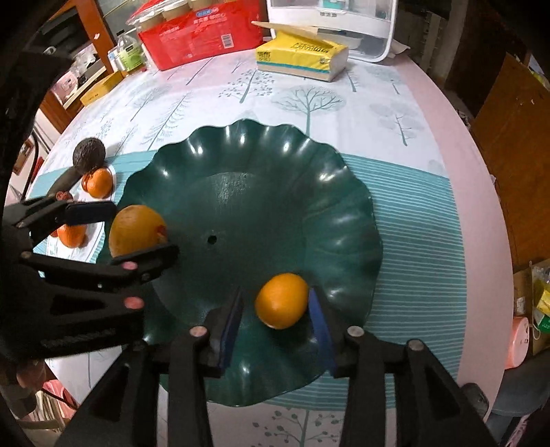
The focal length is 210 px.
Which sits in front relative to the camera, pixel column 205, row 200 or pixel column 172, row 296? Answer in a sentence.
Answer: Looking at pixel column 205, row 200 and pixel column 172, row 296, what sits nearer the lens is pixel column 172, row 296.
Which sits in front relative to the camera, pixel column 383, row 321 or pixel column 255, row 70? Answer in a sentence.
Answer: Looking at pixel column 383, row 321 and pixel column 255, row 70, what sits nearer the lens is pixel column 383, row 321.
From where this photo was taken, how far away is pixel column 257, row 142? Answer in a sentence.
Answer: In this image, the depth of pixel column 257, row 142 is roughly 18.3cm.
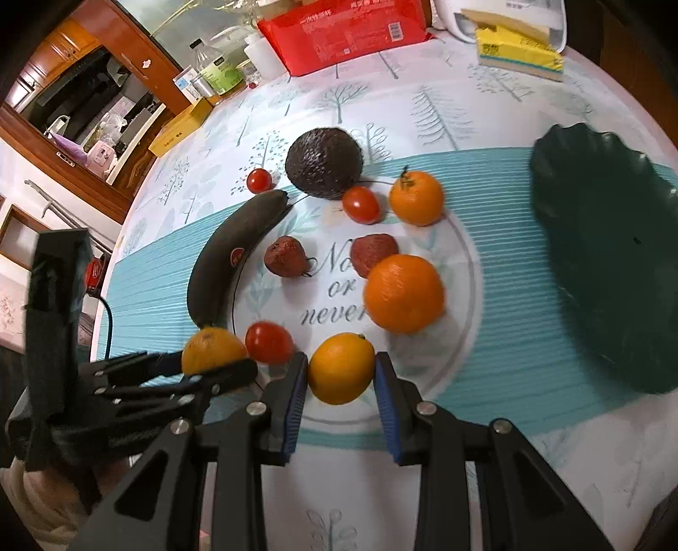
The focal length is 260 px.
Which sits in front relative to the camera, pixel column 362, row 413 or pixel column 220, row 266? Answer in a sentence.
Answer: Looking at pixel column 362, row 413 and pixel column 220, row 266, what sits nearer the lens is pixel column 362, row 413.
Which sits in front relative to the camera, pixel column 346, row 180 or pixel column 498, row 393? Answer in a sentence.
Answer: Looking at pixel column 346, row 180 and pixel column 498, row 393, what sits nearer the lens is pixel column 498, row 393.
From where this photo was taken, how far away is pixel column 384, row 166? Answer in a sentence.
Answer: In this image, the depth of pixel column 384, row 166 is roughly 20.9cm.
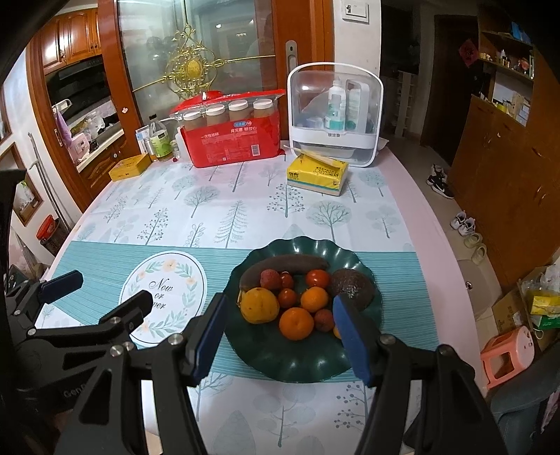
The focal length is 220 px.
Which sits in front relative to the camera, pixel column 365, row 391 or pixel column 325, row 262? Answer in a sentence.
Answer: Looking at pixel column 365, row 391 and pixel column 325, row 262, what sits nearer the lens is pixel column 365, row 391.
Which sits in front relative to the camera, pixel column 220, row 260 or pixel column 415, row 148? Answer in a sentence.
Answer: Looking at pixel column 220, row 260 and pixel column 415, row 148, what sits nearer the lens is pixel column 220, row 260.
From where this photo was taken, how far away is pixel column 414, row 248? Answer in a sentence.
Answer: In this image, the depth of pixel column 414, row 248 is roughly 37.2cm.
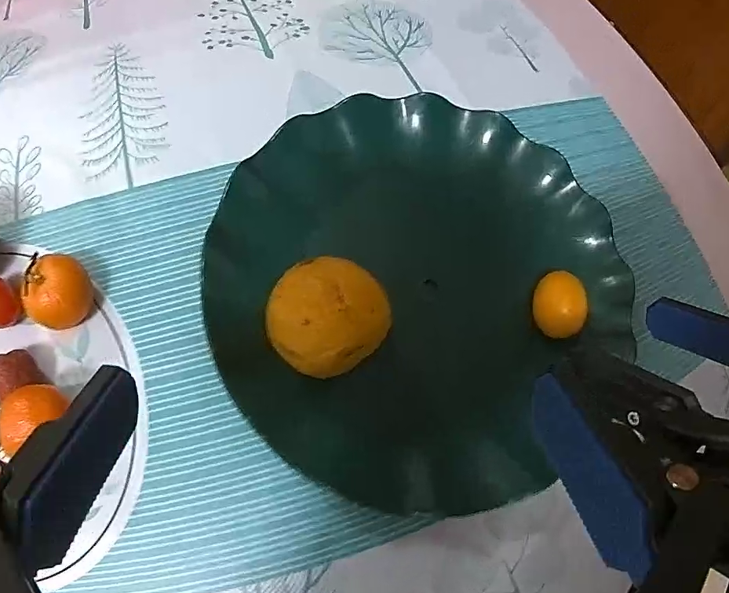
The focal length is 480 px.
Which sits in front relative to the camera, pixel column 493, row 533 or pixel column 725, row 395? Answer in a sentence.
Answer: Looking at pixel column 493, row 533 and pixel column 725, row 395, what sits nearer the lens is pixel column 493, row 533.
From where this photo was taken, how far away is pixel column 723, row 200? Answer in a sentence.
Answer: In this image, the depth of pixel column 723, row 200 is roughly 34.0cm.
